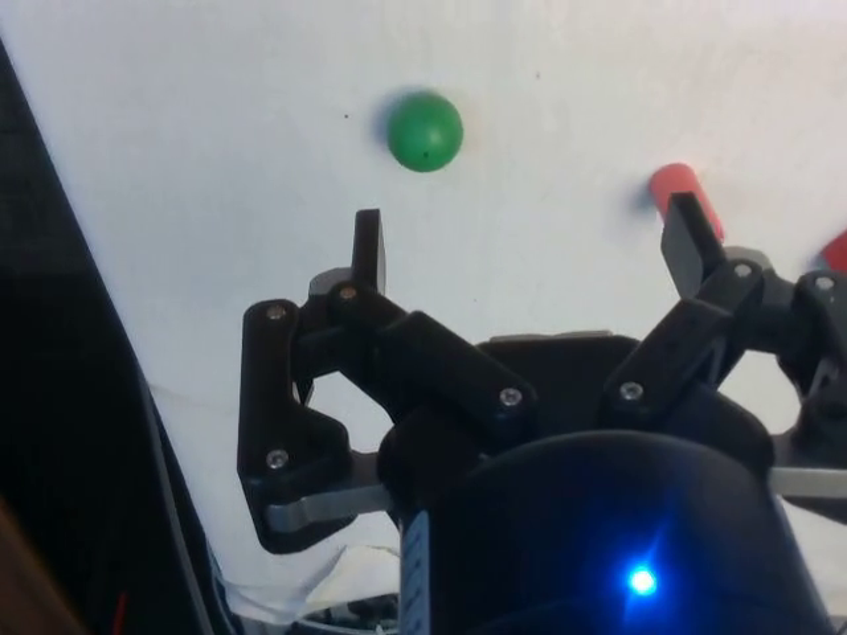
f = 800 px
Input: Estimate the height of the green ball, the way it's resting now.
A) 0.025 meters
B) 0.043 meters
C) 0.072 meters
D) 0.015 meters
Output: B
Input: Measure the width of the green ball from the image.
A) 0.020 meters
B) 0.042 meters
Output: B
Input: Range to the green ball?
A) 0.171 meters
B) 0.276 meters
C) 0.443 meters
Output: C
